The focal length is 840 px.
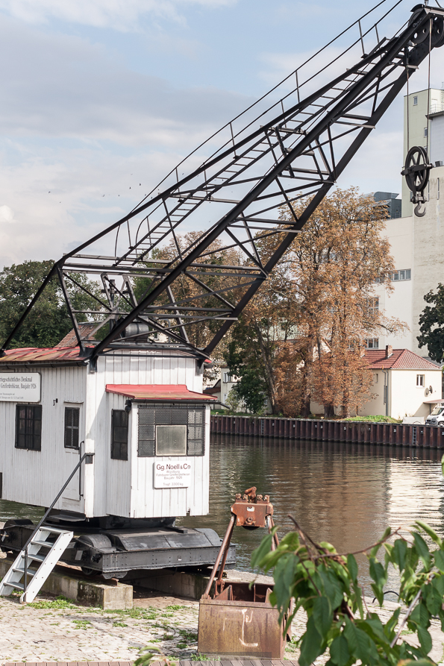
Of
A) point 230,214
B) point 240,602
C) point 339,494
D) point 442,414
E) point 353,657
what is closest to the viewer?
point 353,657

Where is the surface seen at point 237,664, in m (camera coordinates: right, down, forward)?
(0.18, 3.79, 9.63)

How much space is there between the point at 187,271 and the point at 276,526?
11228 mm

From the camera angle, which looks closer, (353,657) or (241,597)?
(353,657)

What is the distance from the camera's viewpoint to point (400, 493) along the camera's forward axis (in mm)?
32822

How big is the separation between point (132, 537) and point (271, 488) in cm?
2119

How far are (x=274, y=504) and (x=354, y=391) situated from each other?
3332 cm

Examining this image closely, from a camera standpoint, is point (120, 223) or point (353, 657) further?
point (120, 223)

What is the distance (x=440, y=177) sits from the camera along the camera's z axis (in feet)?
253

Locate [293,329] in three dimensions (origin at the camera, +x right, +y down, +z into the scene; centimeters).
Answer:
(669, -35, 7860)

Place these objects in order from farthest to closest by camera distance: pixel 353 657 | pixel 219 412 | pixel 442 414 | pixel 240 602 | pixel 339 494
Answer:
1. pixel 219 412
2. pixel 442 414
3. pixel 339 494
4. pixel 240 602
5. pixel 353 657

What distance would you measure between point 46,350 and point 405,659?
13853 millimetres

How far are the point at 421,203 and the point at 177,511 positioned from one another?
6193 mm

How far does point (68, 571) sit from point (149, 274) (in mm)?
5354

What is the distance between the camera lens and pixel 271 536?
2583 mm

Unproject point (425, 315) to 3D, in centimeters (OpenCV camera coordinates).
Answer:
(1717, -151, 7086)

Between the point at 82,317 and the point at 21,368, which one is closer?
the point at 21,368

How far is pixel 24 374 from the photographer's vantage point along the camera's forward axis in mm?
15574

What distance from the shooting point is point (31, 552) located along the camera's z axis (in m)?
14.0

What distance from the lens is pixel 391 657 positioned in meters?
2.48

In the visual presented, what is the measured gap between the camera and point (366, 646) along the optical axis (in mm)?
2381

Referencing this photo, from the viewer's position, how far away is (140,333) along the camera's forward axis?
14.0 m

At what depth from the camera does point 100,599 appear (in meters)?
12.8
